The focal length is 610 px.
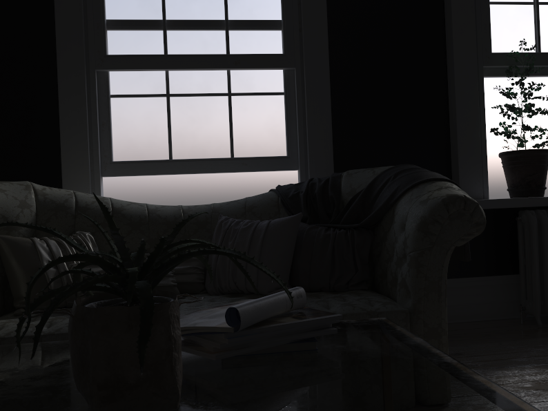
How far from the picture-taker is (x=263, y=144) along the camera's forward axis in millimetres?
4384

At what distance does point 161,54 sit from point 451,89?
2.12 meters

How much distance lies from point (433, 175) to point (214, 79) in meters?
1.84

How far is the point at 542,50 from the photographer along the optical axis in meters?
4.56

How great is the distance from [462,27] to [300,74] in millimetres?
1253

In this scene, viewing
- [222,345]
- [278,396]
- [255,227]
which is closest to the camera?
[278,396]

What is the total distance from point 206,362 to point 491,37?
12.9ft

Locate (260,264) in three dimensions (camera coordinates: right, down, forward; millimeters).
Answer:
(-24, 107, 1102)

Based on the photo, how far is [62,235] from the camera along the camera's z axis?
116 centimetres

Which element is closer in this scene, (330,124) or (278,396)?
(278,396)

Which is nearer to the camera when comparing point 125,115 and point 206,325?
point 206,325

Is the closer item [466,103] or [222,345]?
[222,345]

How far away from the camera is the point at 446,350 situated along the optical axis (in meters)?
2.82

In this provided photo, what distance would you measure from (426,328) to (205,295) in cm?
124

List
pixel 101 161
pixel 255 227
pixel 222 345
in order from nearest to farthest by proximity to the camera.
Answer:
pixel 222 345, pixel 255 227, pixel 101 161

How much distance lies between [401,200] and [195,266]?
3.97ft

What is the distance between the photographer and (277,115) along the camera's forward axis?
440 cm

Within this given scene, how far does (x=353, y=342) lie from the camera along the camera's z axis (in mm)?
1542

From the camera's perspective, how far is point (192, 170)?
4304 millimetres

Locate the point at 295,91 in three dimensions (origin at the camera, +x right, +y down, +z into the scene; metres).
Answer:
(0.15, -0.82, 4.38)

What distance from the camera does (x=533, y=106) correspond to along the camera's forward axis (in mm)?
4542

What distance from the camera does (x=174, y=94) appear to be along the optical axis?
431 centimetres

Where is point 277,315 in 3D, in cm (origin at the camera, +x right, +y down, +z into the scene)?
(1, 28, 154)
